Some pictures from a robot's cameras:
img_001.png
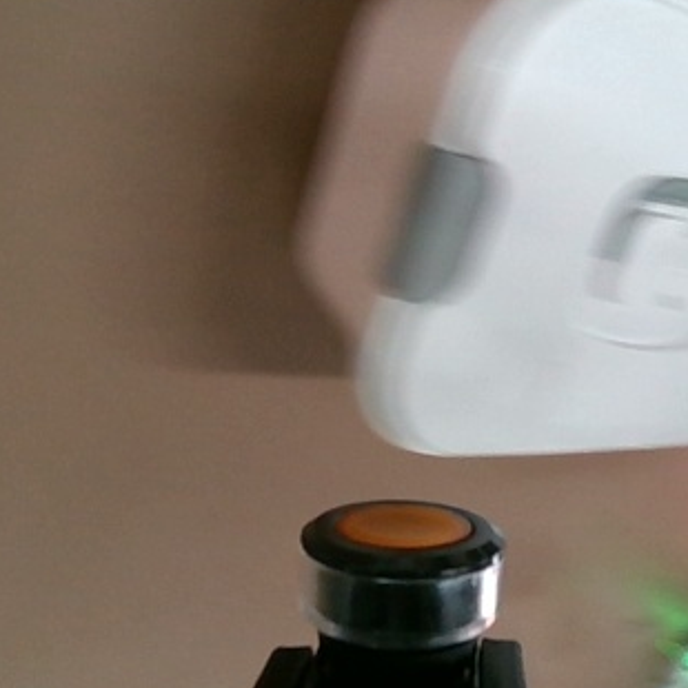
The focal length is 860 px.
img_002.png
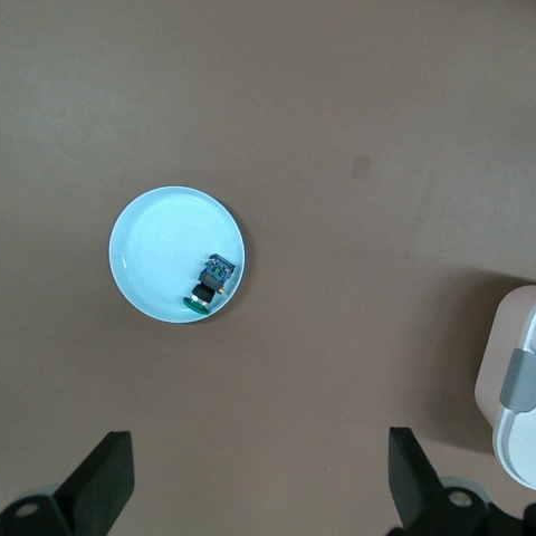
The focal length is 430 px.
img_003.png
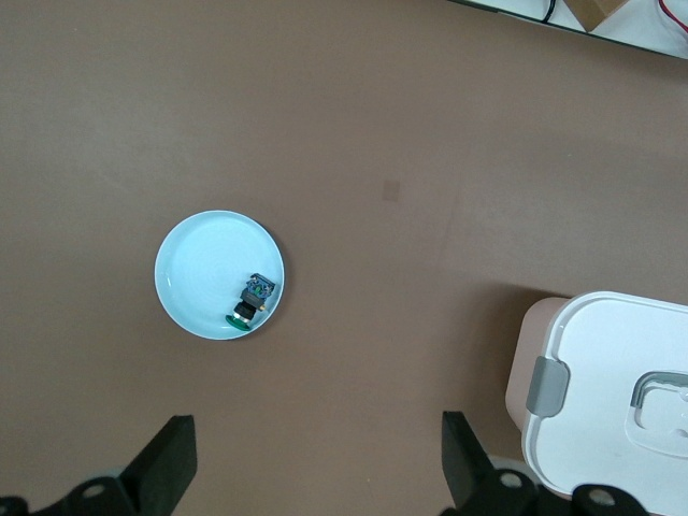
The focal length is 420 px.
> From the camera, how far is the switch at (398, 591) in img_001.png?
Roughly 13.4 cm.
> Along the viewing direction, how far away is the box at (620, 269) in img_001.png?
Close to 42.7 cm.
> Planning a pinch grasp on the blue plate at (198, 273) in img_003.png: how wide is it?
About 18.4 cm.
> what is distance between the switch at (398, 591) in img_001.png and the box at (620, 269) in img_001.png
Close to 31.9 cm.
